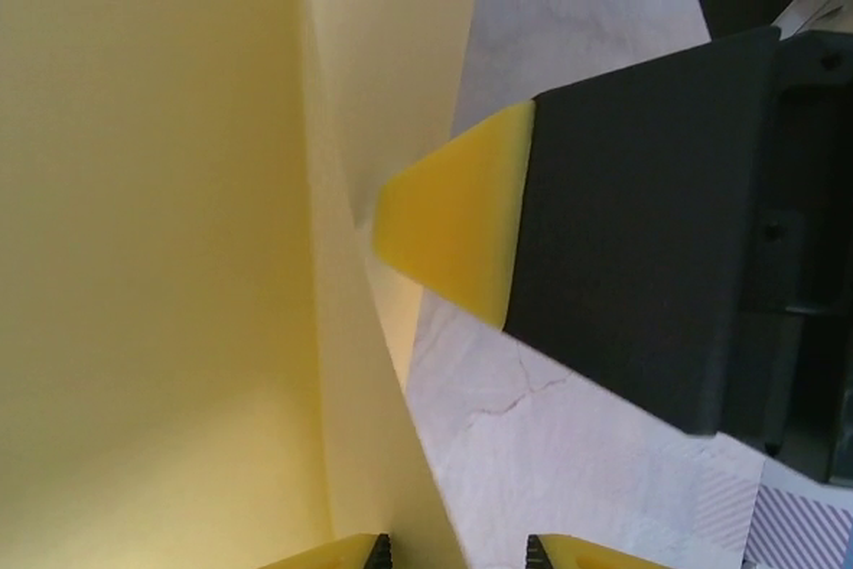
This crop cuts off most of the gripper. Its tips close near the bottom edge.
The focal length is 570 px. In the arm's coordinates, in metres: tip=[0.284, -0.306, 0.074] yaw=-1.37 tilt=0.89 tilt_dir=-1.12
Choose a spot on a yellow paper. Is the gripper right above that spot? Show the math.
Yellow paper: at (171, 184)
Where the gripper would land: (433, 550)
Offset right in the image ≈ -0.014 m
Offset up in the image ≈ 0.060 m
Image right, in the arm's axes = (cos(yaw), sin(yaw)) = (cos(-1.37), sin(-1.37)) = (0.199, -0.980)
Image up, in the arm's axes = (-sin(yaw), cos(yaw)) = (0.980, 0.199)
Move = offset right × image right + offset up × image up = -0.014 × (0.199, -0.980) + 0.060 × (0.980, 0.199) = (0.056, 0.026) m
Goal = tip + move = (0.284, -0.306) + (0.056, 0.026) = (0.340, -0.280) m
Length of the move = √(0.056² + 0.026²) = 0.062 m
Lined up (within 0.02 m)? 0.062 ≥ 0.02, so no
